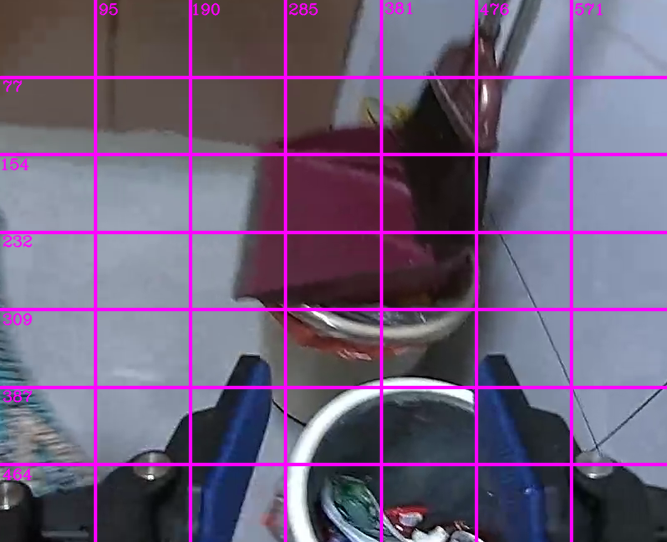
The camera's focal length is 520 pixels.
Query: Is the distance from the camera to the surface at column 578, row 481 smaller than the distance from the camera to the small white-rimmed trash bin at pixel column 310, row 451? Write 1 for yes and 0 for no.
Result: 1
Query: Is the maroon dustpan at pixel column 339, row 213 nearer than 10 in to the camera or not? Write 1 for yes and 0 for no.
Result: 0
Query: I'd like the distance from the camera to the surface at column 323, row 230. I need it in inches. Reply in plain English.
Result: The depth is 22.0 in.
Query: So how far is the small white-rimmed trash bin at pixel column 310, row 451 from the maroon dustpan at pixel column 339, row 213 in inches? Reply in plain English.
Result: Approximately 10.9 in.
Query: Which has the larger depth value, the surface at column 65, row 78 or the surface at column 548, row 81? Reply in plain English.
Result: The surface at column 65, row 78 is further.
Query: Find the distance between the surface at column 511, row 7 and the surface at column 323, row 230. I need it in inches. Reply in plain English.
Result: Looks like 12.0 in.
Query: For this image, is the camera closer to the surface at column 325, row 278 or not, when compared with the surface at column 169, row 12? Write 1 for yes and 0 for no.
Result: 1
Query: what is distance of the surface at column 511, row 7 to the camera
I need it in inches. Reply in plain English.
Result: About 16.9 in from the camera.
